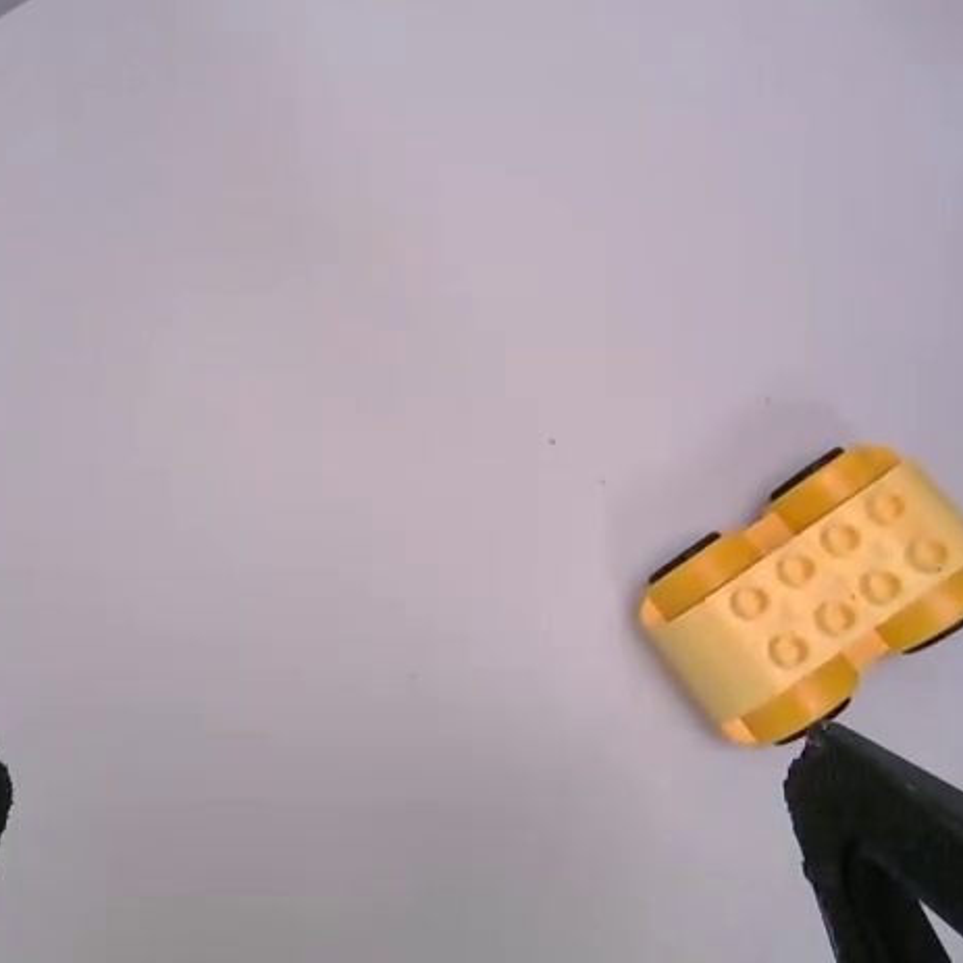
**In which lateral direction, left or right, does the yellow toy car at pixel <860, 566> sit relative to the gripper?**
right

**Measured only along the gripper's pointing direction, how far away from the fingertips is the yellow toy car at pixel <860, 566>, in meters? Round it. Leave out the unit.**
0.12

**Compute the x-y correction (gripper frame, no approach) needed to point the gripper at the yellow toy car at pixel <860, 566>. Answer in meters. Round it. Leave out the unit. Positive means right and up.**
(0.13, -0.05)

